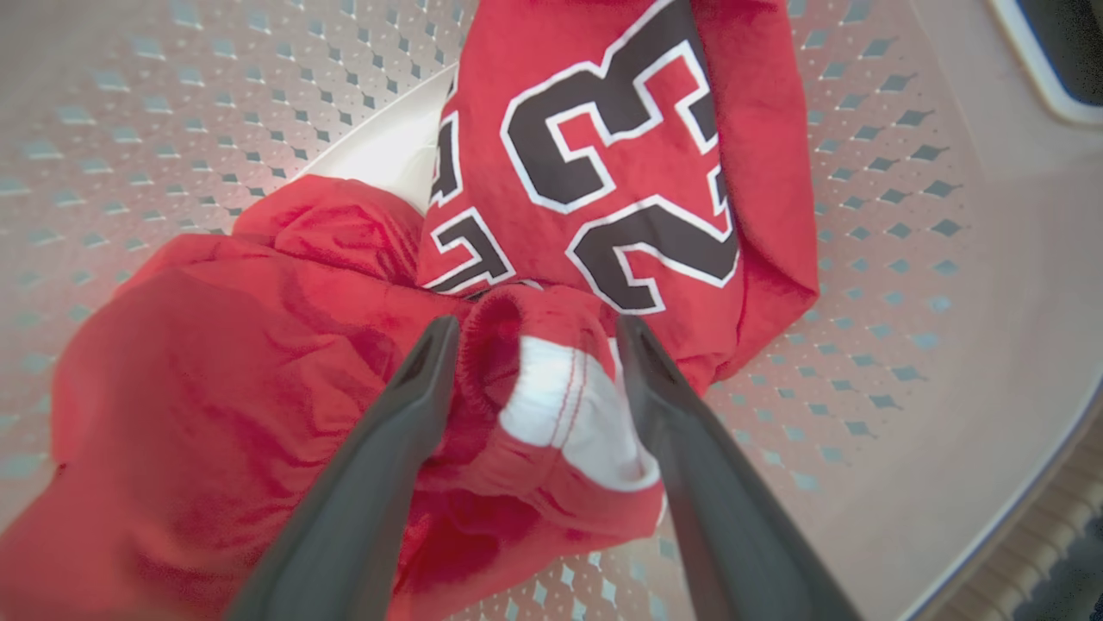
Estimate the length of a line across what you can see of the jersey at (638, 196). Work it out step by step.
Real span ≈ 13.5 cm
Edge pixels: (431, 196), (812, 196)
Span in pixels = 812 - 431 = 381 px
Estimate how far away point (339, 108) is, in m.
0.17
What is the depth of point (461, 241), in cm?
14.4
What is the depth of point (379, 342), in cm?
14.8
